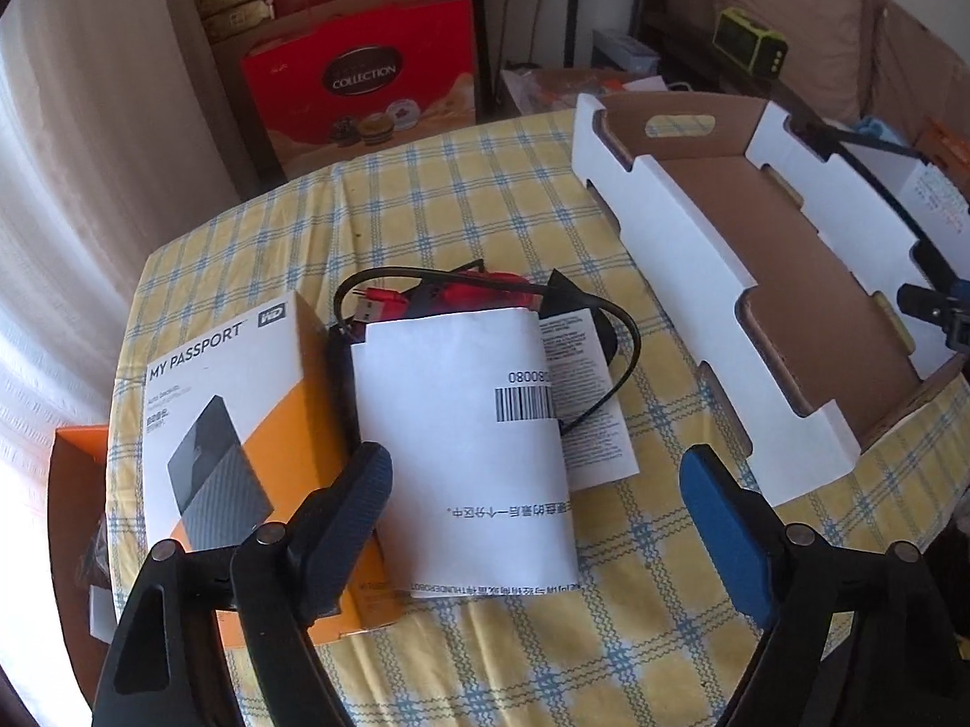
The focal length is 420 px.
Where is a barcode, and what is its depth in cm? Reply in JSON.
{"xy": [517, 403], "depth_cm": 14.7}
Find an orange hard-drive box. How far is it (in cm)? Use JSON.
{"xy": [242, 431], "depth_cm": 12.9}
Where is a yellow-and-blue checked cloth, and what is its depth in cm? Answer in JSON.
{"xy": [599, 680], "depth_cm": 12.0}
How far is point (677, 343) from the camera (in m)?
0.207
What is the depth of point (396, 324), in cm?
15.8
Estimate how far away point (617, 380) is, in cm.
19.6
